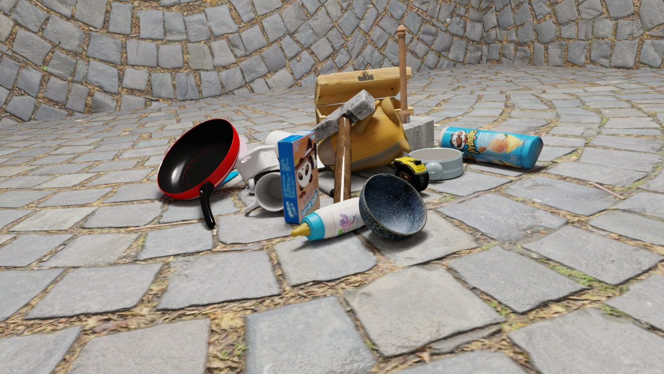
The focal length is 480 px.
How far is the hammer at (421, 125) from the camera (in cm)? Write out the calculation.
Edges: (397, 27), (433, 145)
True size across the line of sight ≈ 31.1 cm
Apparent size = √((433 − 397)² + (145 − 27)²) = 123 px
Distance = focal length × true size ÷ apparent size = 480 × 31.1 ÷ 123 = 121.4 cm
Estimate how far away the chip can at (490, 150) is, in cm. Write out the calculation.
Edges: (438, 140), (540, 154)
True size across the line of sight ≈ 23.5 cm
Apparent size = √((540 − 438)² + (154 − 140)²) = 103 px
Distance = focal length × true size ÷ apparent size = 480 × 23.5 ÷ 103 = 109.5 cm
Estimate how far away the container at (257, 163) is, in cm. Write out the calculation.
Edges: (235, 167), (276, 151)
True size across the line of sight ≈ 10.2 cm
Apparent size = √((276 − 235)² + (167 − 151)²) = 44 px
Distance = focal length × true size ÷ apparent size = 480 × 10.2 ÷ 44 = 111.3 cm
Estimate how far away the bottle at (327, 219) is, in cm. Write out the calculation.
Edges: (291, 235), (359, 210)
True size across the line of sight ≈ 11.8 cm
Apparent size = √((359 − 291)² + (235 − 210)²) = 72 px
Distance = focal length × true size ÷ apparent size = 480 × 11.8 ÷ 72 = 78.7 cm
